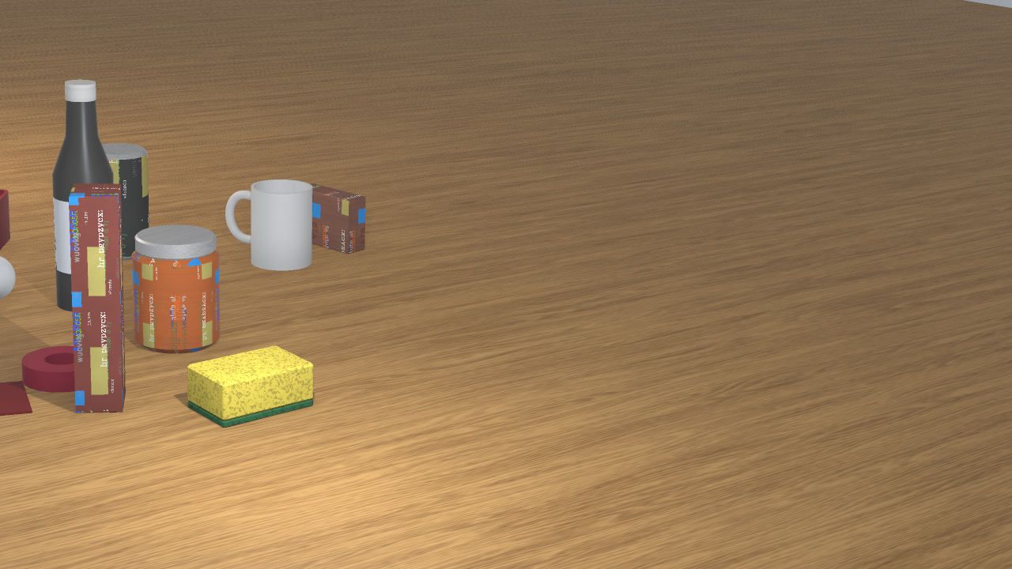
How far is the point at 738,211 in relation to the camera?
2.23 meters

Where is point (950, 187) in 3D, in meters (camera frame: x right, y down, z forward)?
(0.641, -0.140, 2.420)

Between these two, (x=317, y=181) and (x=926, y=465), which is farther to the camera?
(x=317, y=181)

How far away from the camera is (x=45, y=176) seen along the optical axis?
224.5 cm

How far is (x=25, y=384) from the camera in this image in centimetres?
150.5

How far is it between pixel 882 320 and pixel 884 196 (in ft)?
1.92

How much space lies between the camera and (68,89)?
1.66 m

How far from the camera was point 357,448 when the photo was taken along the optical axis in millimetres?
1401

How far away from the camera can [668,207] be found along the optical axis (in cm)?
223.5

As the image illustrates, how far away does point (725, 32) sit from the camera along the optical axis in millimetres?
3808

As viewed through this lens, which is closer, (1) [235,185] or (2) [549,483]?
(2) [549,483]

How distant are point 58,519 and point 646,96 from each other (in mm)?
1926

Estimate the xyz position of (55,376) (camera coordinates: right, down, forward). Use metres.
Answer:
(-0.399, 0.082, 1.488)

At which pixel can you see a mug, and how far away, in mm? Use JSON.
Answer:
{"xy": [277, 224], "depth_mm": 1863}

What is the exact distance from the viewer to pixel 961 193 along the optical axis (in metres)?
2.39

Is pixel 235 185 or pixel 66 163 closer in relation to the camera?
pixel 66 163

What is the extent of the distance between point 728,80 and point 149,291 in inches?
72.31

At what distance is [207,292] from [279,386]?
18.3 cm

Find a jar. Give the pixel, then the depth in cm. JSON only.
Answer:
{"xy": [175, 288], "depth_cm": 157.8}
